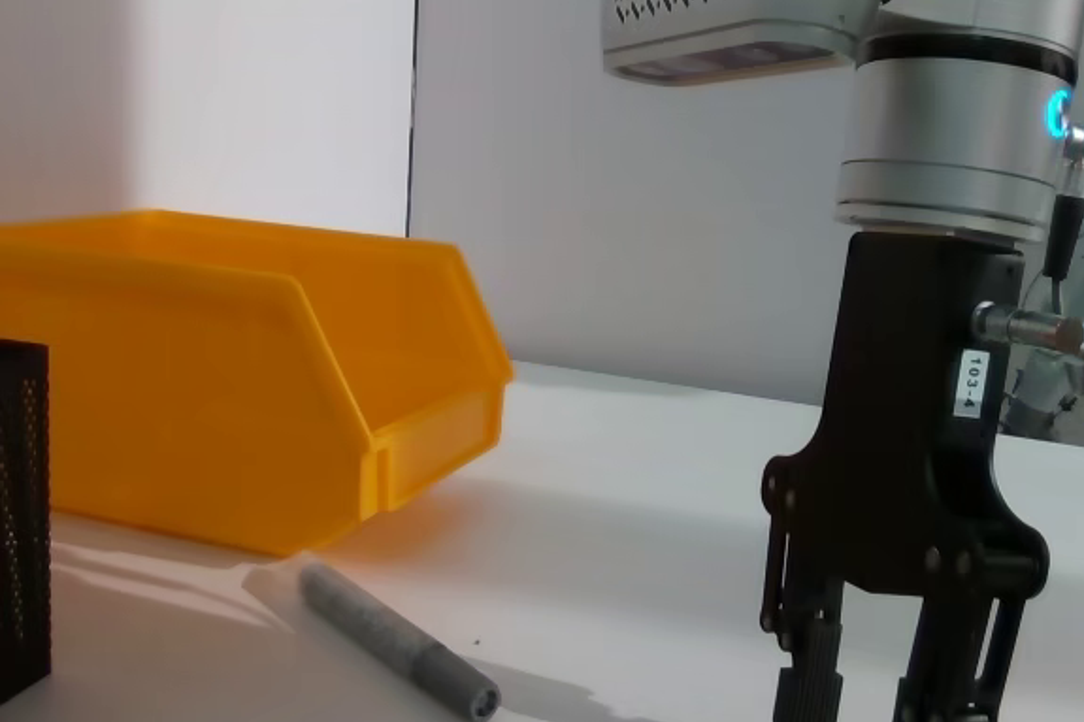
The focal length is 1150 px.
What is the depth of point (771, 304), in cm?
82.3
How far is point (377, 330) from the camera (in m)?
0.570
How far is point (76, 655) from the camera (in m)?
0.388
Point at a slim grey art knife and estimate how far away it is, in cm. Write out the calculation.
Position in the image: (394, 639)
Edges: (383, 662), (411, 622)
Apparent size = √((411 − 383)² + (662 − 622)²) = 49 px
Physical size ≈ 1.6 cm
Depth = focal length × physical size ÷ apparent size = 1150 × 1.6 ÷ 49 = 37.6 cm
